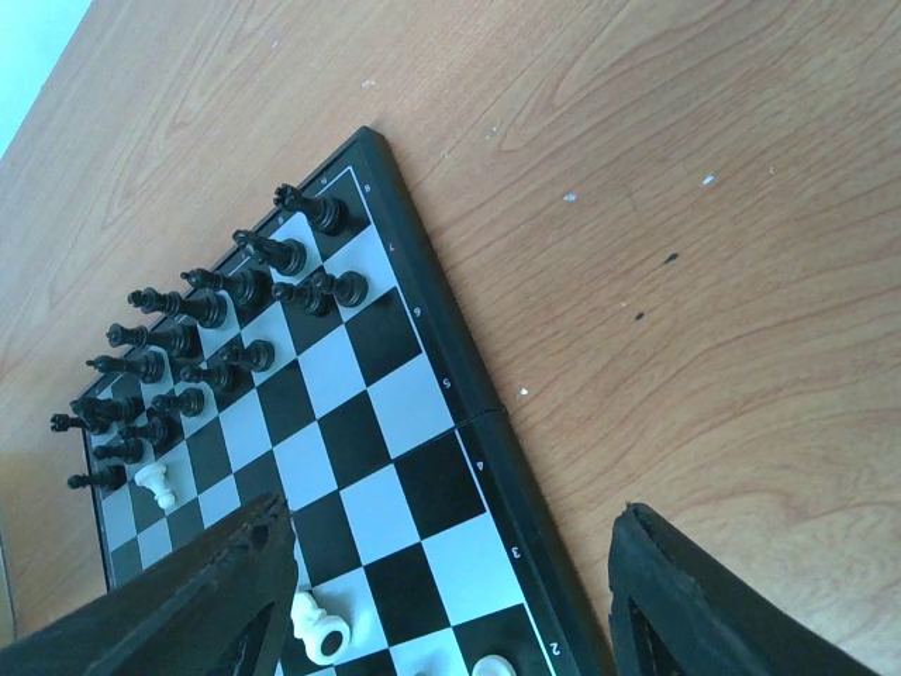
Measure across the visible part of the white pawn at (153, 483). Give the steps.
Physical size ~ 2.3 cm
Opposite edges: (148, 466), (161, 508)
Apparent size = sqrt((161 - 148)**2 + (508 - 466)**2) = 44 px
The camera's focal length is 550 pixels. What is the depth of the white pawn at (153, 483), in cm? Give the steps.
Distance = focal length * physical size / apparent size = 550 * 2.3 / 44 = 28.8 cm
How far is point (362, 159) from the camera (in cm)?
24.5
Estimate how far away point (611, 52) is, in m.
0.20
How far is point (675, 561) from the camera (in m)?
0.07
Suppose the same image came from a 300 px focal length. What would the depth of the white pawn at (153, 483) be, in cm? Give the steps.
Distance = focal length * physical size / apparent size = 300 * 2.3 / 44 = 15.7 cm
